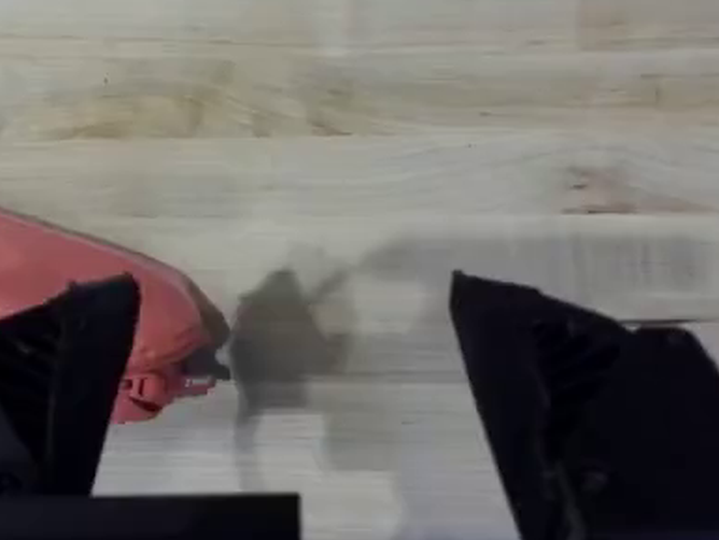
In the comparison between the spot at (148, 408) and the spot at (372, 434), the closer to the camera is the spot at (148, 408).
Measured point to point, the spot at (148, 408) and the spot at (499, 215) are 8.3in apart.
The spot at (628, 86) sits 15.3in from the camera.
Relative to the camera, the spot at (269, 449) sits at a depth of 14.8in.
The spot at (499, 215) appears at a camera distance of 15.1in.
